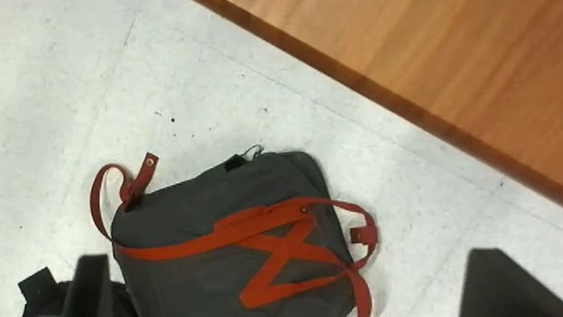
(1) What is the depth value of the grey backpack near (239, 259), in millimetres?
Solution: about 967 mm
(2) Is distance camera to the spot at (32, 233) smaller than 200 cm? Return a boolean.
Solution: true
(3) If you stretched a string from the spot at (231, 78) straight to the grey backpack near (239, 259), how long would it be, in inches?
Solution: about 11.1 in
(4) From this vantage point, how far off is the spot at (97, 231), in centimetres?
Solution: about 112.4 cm
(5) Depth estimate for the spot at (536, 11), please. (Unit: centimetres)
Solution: about 23.8 cm
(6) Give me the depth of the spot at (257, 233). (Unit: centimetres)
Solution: about 95.5 cm
